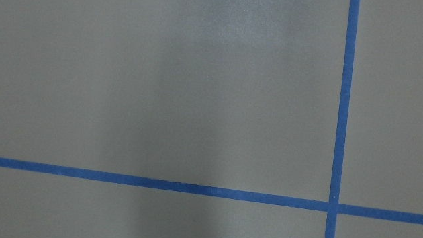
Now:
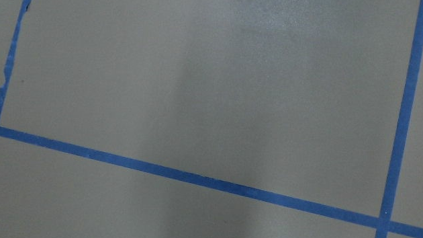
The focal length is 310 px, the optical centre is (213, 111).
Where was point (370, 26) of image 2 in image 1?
[309, 32]
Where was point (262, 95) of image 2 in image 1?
[217, 102]
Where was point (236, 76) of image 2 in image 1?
[193, 86]
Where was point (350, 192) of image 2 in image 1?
[302, 182]
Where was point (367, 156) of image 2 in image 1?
[314, 148]
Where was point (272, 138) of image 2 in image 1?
[230, 141]
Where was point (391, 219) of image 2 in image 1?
[339, 202]
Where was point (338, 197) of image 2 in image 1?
[292, 187]
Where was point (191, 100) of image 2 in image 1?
[153, 112]
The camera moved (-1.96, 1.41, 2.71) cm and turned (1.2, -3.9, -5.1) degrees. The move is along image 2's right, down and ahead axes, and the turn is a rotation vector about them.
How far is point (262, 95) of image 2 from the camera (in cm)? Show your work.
Match in image 1: (217, 102)
Lens distortion: small
With the camera's turn undone = (217, 102) rotated by (-1.2, 3.9, 5.1) degrees = (239, 110)
Disparity in x = 239 - 262 = -23 px
Pixels from centre = 239 - 213 = 26 px
Depth = (focal length · move right - pixels from centre · move ahead) / disparity = (310 · (-1.96) - 26 · 2.71) / (-23) = (-607.6 - 70.46) / (-23) = -678.06 / (-23) = 29.5 cm
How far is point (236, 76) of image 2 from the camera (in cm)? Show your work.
Match in image 1: (193, 86)
Lens distortion: small
With the camera's turn undone = (193, 86) rotated by (-1.2, 3.9, 5.1) degrees = (216, 92)
Disparity in x = 216 - 236 = -20 px
Pixels from centre = 216 - 213 = 3 px
Depth = (focal length · move right - pixels from centre · move ahead) / disparity = (310 · (-1.96) - 3 · 2.71) / (-20) = (-607.6 - 8.13) / (-20) = -615.73 / (-20) = 30.8 cm
